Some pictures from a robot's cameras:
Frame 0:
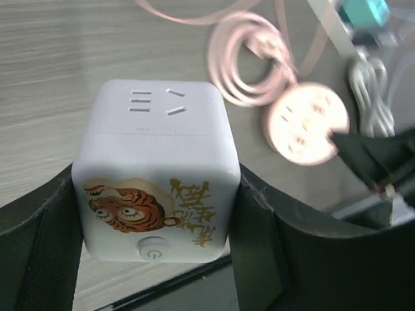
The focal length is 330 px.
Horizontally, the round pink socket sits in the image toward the right.
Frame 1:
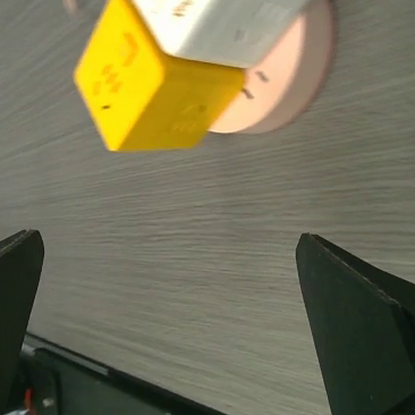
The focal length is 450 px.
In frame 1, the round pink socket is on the right.
